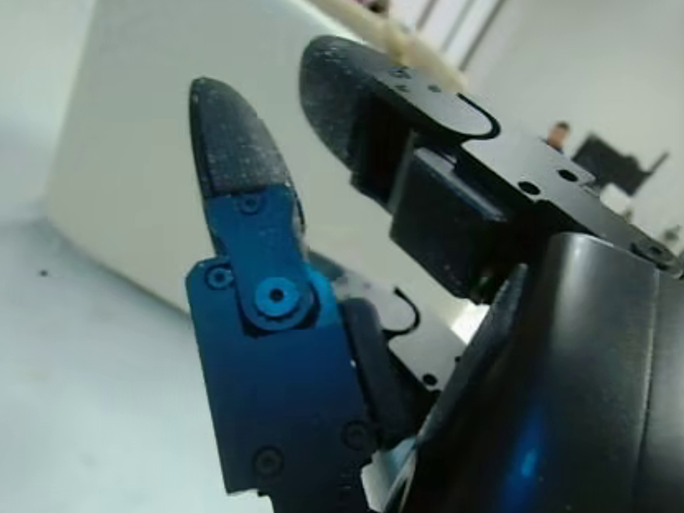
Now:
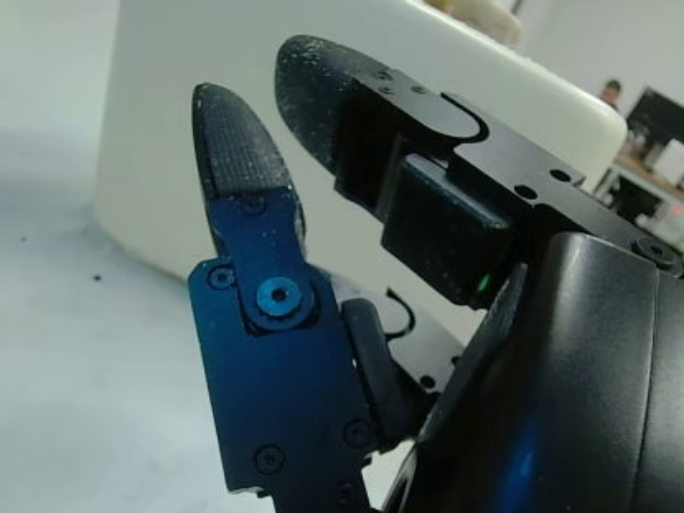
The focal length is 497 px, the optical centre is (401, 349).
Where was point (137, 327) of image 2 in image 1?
[83, 325]
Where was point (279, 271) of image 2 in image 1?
on the gripper
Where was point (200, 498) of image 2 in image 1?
[137, 494]
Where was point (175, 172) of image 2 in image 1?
[134, 178]
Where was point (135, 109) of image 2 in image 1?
[100, 115]
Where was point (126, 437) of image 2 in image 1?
[66, 432]
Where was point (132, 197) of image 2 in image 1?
[88, 197]
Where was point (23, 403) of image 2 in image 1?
out of view
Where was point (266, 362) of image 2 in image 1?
on the gripper
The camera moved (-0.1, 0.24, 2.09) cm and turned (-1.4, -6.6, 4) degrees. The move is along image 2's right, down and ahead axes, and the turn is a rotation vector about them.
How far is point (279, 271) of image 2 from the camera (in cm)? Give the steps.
In image 1: it moves with the camera, so can't triangulate
Estimated depth ≈ 7.7 cm
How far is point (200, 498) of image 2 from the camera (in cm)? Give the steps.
In image 1: (137, 494)
Lens distortion: small
With the camera's turn undone = (137, 494) rotated by (1.4, 6.6, -4) degrees = (217, 489)
Shift in x = 217 - 200 = 17 px
Pixels from centre = 217 - 401 = -184 px
Depth = (focal length * move right - pixels from centre * move ahead) / shift = (497 * (-0.1) - (-184) * 2.09) / 17 = (-49.7 - (-384.56)) / 17 = 334.86 / 17 = 19.7 cm
